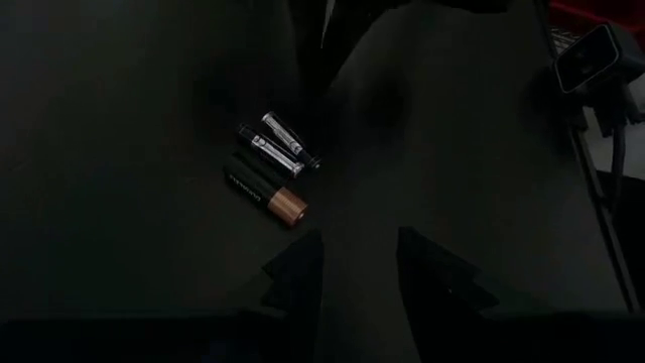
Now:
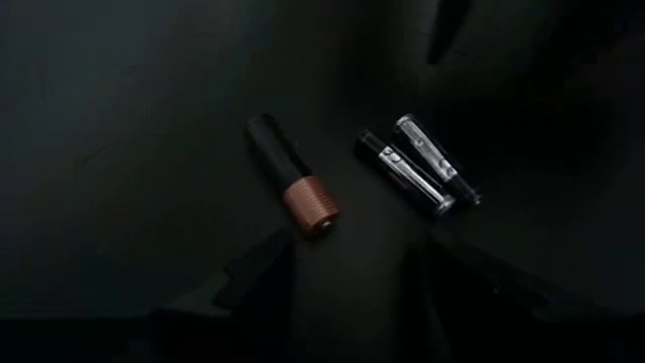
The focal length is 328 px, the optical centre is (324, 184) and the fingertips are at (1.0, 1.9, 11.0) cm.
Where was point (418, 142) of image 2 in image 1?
[277, 130]
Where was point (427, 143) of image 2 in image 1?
[283, 131]
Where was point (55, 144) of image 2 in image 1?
out of view
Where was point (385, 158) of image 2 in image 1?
[255, 144]
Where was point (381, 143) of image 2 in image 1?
[252, 133]
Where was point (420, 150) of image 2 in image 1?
[278, 136]
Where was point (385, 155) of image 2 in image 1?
[255, 142]
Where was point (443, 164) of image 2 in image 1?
[293, 145]
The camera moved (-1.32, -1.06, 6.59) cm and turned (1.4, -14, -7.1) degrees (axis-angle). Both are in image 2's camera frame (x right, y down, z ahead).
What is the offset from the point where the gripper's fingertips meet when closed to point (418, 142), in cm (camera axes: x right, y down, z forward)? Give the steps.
In image 1: (277, 130)
Lens distortion: small
Corrected for the turn = (277, 130) rotated by (-1.4, 14, 7.1) degrees = (364, 138)
Disparity in x = 364 - 418 = -54 px
Pixels from centre = 364 - 324 = 40 px
Depth = (focal length × move right - pixels from centre × move ahead) / disparity = (328 × (-1.32) - 40 × 6.59) / (-54) = (-432.96 - 263.6) / (-54) = -696.56 / (-54) = 12.9 cm
Right of the camera = (x - centre x) × depth / focal length = (418 - 324) × 12.9 / 328 = 3.7 cm
Down from the camera = (y - centre y) × depth / focal length = (142 - 184) × 12.9 / 328 = -1.7 cm
Offset = (right, down, depth) - fingertips = (3.7, -1.7, 12.9) - (1.0, 1.9, 11.0) = (2.7, -3.6, 1.9) cm
Would closing now pinch that exact spot? no
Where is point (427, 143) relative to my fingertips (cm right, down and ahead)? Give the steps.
In image 1: (283, 131)
Lens distortion: small
Corrected for the turn = (283, 131) rotated by (-1.4, 14, 7.1) degrees = (370, 139)
Disparity in x = 370 - 427 = -57 px
Pixels from centre = 370 - 324 = 46 px
Depth = (focal length × move right - pixels from centre × move ahead) / disparity = (328 × (-1.32) - 46 × 6.59) / (-57) = (-432.96 - 303.14) / (-57) = -736.1 / (-57) = 12.9 cm
Right of the camera = (x - centre x) × depth / focal length = (427 - 324) × 12.9 / 328 = 4.1 cm
Down from the camera = (y - centre y) × depth / focal length = (143 - 184) × 12.9 / 328 = -1.6 cm
Offset = (right, down, depth) - fingertips = (4.1, -1.6, 12.9) - (1.0, 1.9, 11.0) = (3.1, -3.5, 1.9) cm
Would closing now pinch that exact spot? no
